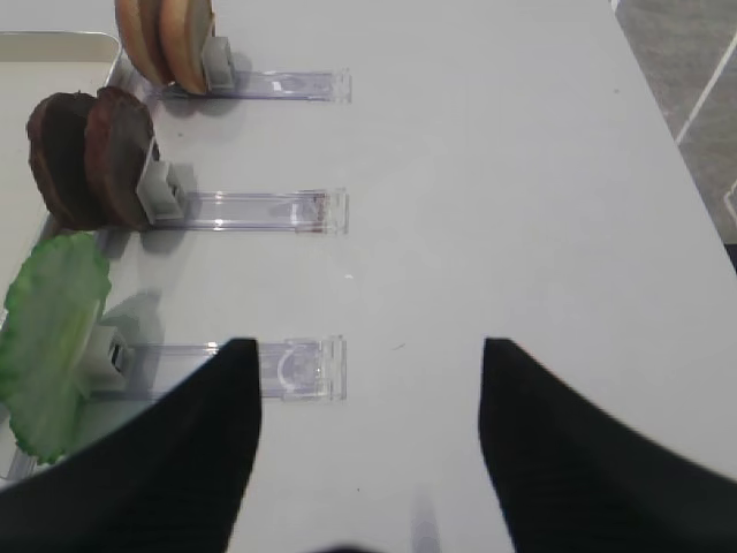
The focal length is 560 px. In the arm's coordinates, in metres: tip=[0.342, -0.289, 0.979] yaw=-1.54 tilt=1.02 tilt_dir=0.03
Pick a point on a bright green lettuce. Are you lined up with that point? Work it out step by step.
Bright green lettuce: pixel (54, 300)
Where the gripper would land if lowered straight down: (367, 552)
Gap right in the picture ≈ -0.151 m
Gap up in the picture ≈ 0.095 m
Picture right, in the arm's axes = (cos(yaw), sin(yaw)) = (cos(-1.54), sin(-1.54)) = (0.031, -1.000)
Picture up, in the arm's axes = (-sin(yaw), cos(yaw)) = (1.000, 0.031)
Move = gap right × picture right + gap up × picture up = -0.151 × (0.031, -1.000) + 0.095 × (1.000, 0.031) = (0.090, 0.154) m
Goal = tip + move = (0.342, -0.289) + (0.090, 0.154) = (0.432, -0.135) m
Length of the move = √(0.090² + 0.154²) = 0.178 m
Lined up (within 0.02 m)? 0.178 ≥ 0.02, so no
